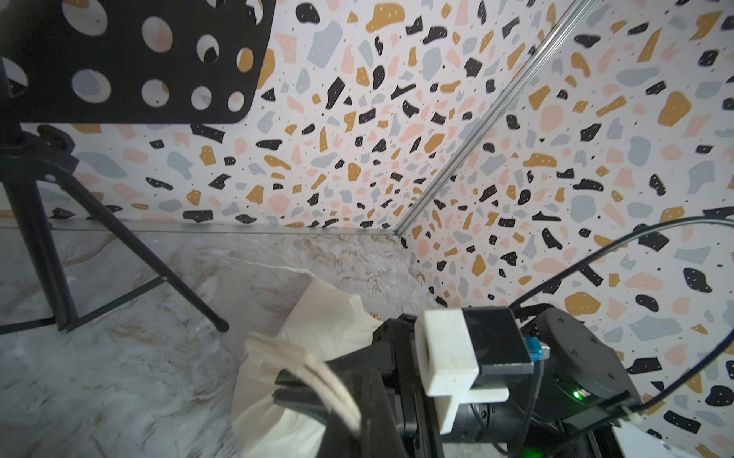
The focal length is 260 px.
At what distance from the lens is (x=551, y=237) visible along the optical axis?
66.7cm

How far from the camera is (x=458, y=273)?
85.5 centimetres

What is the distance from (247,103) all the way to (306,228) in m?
0.460

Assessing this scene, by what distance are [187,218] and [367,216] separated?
0.512 meters

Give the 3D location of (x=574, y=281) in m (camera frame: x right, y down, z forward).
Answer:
(0.523, 0.101, 0.634)

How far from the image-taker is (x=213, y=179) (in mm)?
535

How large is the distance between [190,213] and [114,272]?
0.179 m

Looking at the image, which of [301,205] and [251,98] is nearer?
[251,98]

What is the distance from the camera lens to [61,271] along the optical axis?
11.83 inches

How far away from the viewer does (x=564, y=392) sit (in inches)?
5.93

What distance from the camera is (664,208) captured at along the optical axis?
1.729 feet

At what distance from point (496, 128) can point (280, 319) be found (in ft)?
2.518

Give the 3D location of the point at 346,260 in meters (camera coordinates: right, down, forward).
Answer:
(-0.046, 0.062, 0.737)

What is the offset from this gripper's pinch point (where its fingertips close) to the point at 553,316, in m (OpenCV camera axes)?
(0.131, 0.000, 0.081)

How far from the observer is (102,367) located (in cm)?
34.8

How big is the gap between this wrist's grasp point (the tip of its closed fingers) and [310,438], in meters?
0.348

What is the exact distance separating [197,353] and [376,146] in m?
0.561

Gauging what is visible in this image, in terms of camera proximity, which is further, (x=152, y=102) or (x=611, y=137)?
(x=611, y=137)

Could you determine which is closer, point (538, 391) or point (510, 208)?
point (538, 391)

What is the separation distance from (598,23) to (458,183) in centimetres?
45.3

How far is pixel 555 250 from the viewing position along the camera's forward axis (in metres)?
0.660

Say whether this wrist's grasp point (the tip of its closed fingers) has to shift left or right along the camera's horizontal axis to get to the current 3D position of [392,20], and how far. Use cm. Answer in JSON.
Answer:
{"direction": "right", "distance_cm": 5.5}

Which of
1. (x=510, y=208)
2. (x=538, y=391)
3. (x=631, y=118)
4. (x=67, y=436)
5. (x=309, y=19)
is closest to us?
(x=538, y=391)

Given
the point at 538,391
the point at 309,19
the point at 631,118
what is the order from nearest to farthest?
the point at 538,391 < the point at 309,19 < the point at 631,118

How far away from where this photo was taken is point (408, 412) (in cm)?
15.9

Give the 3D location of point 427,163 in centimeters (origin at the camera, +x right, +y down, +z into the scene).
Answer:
(20.5, -22.1, 81.2)

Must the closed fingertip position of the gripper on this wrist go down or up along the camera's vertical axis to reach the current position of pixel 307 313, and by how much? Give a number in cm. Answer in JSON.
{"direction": "down", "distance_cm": 7.7}
